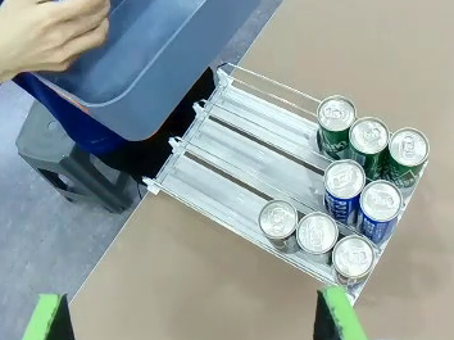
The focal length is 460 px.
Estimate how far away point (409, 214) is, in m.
0.635
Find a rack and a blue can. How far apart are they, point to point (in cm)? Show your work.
Rack: at (248, 152), depth ≈ 74.7 cm
Blue can: at (381, 202), depth ≈ 51.9 cm
Gap in the image plane ≈ 14.9 cm
Depth gap = 74.7 - 51.9 = 22.8 cm
Straight-line distance = √(gap in the image plane² + depth gap²) = √(14.9² + 22.8²) = 27.2 cm
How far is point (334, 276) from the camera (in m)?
0.617
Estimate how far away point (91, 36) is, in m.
0.477
